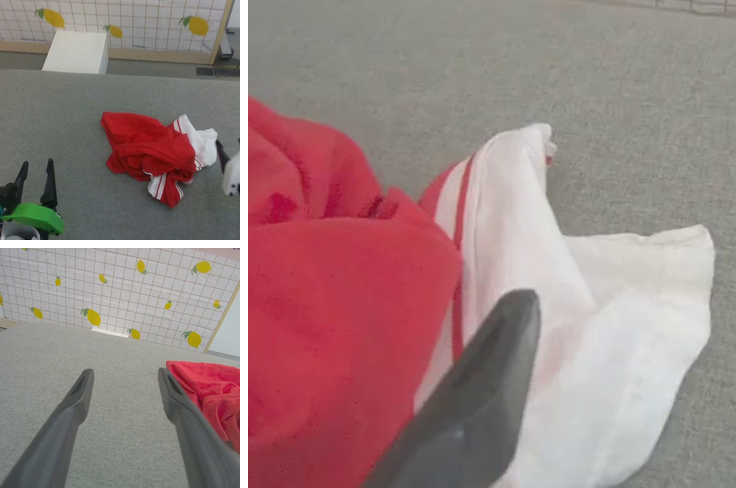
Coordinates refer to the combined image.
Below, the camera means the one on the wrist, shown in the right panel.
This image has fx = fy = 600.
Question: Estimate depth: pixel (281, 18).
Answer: 376 millimetres.

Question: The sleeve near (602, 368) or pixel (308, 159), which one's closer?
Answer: The sleeve near (602, 368).

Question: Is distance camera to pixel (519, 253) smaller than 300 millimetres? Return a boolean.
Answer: True

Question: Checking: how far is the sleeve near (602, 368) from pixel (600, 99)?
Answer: 149 millimetres.

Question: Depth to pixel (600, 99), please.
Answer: 275 millimetres.

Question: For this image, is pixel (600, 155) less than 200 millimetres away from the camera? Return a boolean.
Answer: False

